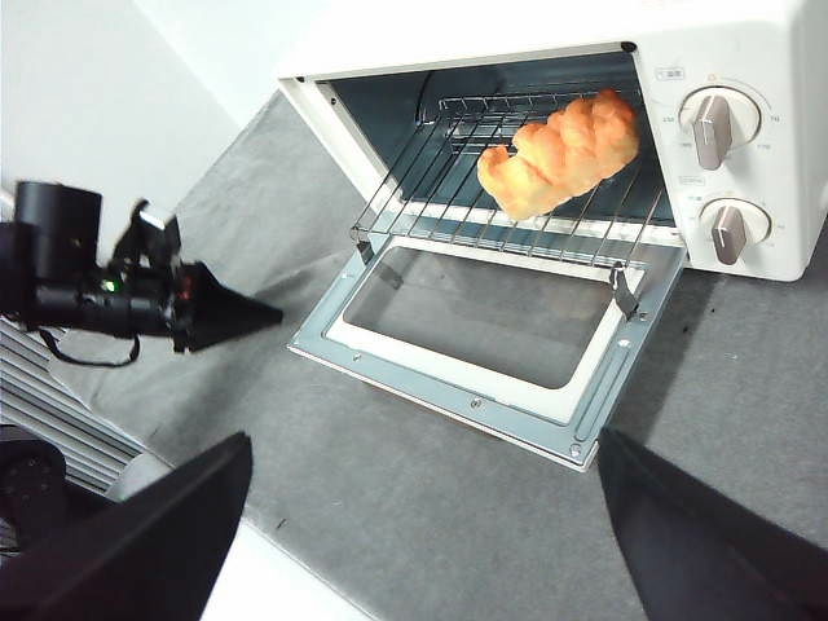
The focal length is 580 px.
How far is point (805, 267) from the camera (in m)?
0.344
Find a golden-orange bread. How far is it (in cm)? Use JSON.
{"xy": [585, 142], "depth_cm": 35.9}
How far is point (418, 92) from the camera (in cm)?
53.8
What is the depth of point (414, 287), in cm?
54.6
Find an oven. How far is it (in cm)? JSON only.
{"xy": [507, 324], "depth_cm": 47.0}
